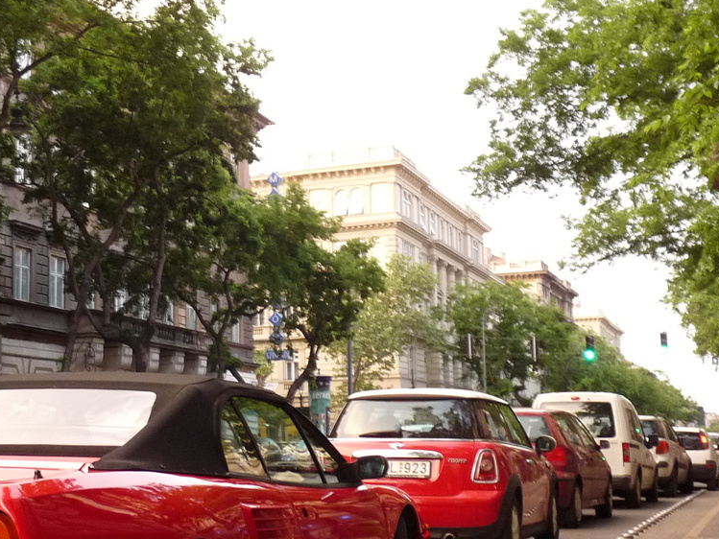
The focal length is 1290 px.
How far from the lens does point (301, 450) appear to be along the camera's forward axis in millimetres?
6039

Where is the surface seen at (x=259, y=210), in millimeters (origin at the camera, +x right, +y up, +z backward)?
(-3101, 1826, -39985)

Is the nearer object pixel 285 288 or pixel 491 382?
pixel 285 288

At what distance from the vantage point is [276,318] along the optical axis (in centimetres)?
5328

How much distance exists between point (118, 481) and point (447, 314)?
70900 millimetres

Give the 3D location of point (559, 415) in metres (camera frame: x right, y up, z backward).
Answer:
(2.56, -1.89, -16.94)

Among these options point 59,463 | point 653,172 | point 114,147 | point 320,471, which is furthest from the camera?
point 114,147

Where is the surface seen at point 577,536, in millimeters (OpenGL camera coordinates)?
(2502, -3091, -15169)

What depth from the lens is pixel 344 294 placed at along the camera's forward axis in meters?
45.1

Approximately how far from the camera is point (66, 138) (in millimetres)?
28726

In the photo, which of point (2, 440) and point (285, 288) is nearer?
point (2, 440)

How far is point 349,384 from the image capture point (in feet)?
203

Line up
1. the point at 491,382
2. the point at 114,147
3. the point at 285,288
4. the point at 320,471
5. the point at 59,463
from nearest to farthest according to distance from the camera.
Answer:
the point at 59,463, the point at 320,471, the point at 114,147, the point at 285,288, the point at 491,382

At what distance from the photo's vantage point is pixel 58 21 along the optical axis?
25672 millimetres

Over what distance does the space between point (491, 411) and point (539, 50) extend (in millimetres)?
16839

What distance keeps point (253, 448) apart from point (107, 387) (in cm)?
72

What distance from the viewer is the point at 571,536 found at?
15171 mm

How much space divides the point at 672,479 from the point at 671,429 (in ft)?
4.69

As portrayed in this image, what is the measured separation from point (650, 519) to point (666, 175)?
8.23m

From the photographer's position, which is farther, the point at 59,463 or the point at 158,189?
the point at 158,189

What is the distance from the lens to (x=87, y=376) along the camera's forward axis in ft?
17.4

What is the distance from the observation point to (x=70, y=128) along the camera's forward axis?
28.3 meters

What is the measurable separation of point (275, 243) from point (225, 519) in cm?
3589
